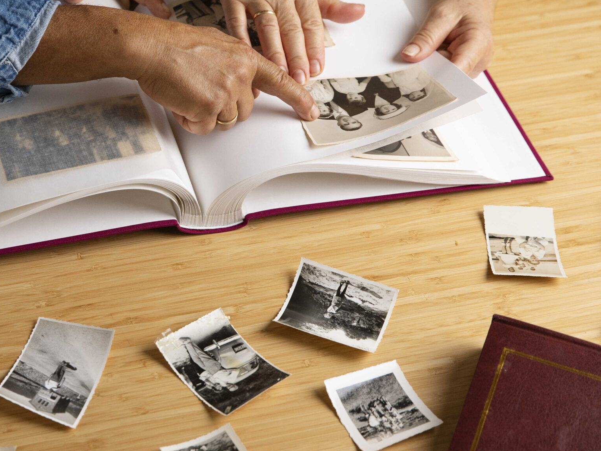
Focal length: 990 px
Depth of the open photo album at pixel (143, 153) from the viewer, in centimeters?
About 73.5 cm.

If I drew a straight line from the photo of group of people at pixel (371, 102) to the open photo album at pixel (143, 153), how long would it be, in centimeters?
About 18.9 cm.

